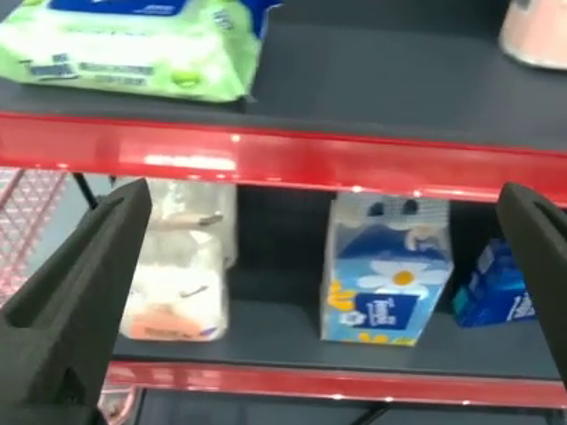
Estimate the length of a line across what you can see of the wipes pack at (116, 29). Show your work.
True size: about 17.9 cm
Endpoints: (4, 18), (261, 44)
Size in the image = sqrt((261 - 4)^2 + (44 - 18)^2) = 258 px
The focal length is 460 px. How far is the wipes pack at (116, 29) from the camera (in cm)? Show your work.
Distance from the camera = focal length * true size / size in the image = 460 * 17.9 / 258 = 31.9 cm
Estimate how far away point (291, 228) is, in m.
0.790
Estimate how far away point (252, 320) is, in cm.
67.4
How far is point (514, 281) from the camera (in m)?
0.590
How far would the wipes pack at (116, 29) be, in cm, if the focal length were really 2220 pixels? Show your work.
Distance from the camera = focal length * true size / size in the image = 2220 * 17.9 / 258 = 154.0 cm
